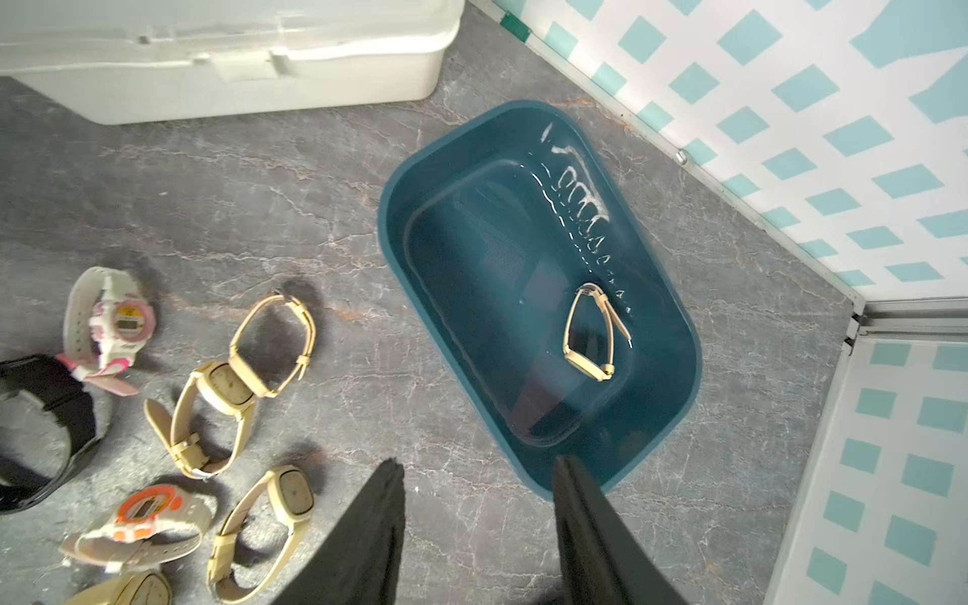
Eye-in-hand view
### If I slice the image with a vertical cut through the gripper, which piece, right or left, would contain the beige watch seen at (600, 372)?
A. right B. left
A. right

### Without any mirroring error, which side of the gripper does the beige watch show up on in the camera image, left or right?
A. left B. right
B. right

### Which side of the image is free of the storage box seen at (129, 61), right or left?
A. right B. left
A. right

